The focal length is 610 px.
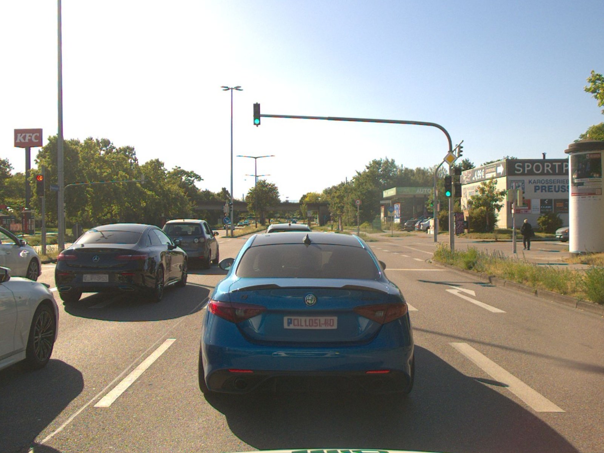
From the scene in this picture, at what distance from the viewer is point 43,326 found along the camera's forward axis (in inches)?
250

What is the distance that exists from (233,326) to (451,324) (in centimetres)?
560

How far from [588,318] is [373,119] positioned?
15.5m

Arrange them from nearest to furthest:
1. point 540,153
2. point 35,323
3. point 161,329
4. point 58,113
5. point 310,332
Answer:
point 310,332, point 35,323, point 161,329, point 58,113, point 540,153

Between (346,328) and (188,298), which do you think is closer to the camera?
(346,328)

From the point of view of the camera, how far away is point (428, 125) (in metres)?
24.8

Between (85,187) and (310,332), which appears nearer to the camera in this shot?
(310,332)

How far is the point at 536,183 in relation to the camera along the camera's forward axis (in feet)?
182

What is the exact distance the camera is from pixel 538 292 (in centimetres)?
1385

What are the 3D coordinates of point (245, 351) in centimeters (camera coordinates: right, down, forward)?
(-42, 89, 461)

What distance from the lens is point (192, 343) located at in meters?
7.87

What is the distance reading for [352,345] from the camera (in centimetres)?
463

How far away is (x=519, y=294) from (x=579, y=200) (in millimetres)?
10437

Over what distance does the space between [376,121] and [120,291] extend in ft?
53.1

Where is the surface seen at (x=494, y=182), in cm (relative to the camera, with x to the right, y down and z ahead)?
(1679, -370, 5321)

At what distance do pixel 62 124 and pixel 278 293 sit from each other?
23.5 metres

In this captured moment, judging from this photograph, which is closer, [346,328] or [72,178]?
[346,328]

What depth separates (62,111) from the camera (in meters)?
25.6

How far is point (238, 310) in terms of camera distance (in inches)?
186

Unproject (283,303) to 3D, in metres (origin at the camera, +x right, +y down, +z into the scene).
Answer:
(-0.14, 0.56, 4.68)

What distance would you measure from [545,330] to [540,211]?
163 feet

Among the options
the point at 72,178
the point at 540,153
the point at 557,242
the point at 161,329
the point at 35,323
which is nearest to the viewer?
the point at 35,323

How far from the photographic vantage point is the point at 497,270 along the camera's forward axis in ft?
58.3
